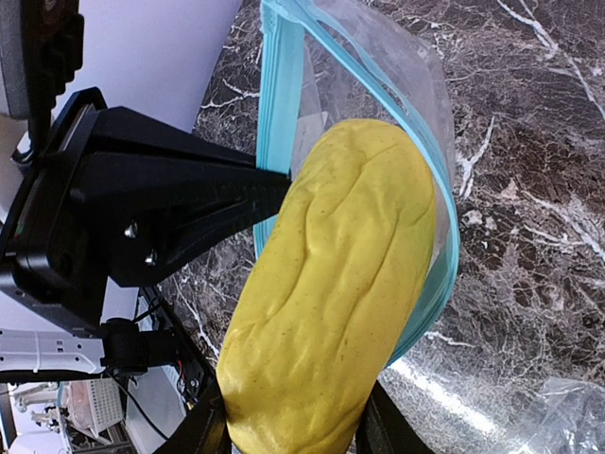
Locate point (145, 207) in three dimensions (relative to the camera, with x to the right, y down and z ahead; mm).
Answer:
(-49, -7, 100)

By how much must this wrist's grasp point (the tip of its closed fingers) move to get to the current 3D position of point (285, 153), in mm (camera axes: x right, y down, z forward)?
(-3, -79, 22)

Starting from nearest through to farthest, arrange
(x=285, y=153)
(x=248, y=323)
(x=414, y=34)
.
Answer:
1. (x=248, y=323)
2. (x=285, y=153)
3. (x=414, y=34)

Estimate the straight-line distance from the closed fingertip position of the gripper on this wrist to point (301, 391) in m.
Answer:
0.026

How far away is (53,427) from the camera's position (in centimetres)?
255.1

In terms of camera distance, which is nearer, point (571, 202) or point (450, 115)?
point (571, 202)

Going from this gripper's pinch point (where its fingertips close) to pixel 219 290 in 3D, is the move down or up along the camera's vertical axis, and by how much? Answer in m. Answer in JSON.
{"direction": "down", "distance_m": 0.037}

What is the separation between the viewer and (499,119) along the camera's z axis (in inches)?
8.23

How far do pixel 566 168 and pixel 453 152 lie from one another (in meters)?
0.093

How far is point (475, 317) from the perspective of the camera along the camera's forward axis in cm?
21.2

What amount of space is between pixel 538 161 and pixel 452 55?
0.400 ft

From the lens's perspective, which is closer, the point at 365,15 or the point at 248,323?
the point at 248,323

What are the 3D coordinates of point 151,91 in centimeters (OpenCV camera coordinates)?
(-25.6, -24.5, 51.2)

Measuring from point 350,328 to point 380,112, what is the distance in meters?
0.259

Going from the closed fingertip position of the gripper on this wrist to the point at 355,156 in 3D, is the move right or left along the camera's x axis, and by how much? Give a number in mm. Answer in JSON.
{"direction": "right", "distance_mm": 18}

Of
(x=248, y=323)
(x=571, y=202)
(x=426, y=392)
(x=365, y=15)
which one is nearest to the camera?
(x=248, y=323)

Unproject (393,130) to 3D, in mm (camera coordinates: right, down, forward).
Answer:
(32, -31, 97)

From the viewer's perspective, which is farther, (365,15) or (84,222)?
(365,15)

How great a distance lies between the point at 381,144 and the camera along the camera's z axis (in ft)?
0.307

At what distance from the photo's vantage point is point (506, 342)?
0.192 m

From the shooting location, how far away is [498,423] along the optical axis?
18.2 cm

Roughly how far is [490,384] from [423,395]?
5.8 cm

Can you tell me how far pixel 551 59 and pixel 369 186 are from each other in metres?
0.237

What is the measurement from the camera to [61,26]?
0.209 feet

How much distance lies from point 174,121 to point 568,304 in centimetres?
62.9

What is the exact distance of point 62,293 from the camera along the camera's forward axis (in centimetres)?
8.7

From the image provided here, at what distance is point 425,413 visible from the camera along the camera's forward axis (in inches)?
8.88
